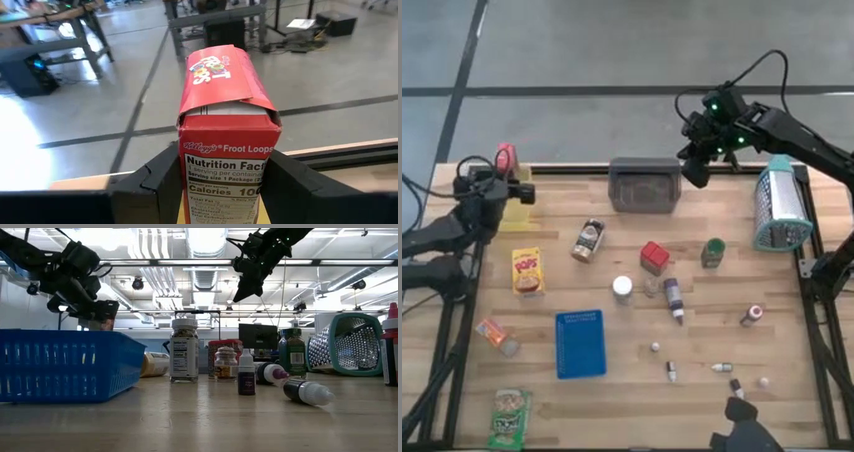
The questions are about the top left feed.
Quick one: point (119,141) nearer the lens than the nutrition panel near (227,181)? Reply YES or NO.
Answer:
NO
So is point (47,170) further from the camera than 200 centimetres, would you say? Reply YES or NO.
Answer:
NO
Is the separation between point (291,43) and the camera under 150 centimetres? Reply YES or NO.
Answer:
NO
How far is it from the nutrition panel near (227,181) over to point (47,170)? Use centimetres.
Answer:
Roughly 191.9 centimetres
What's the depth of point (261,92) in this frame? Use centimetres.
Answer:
Roughly 7.7 centimetres
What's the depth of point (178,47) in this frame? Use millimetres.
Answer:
Roughly 2671 millimetres
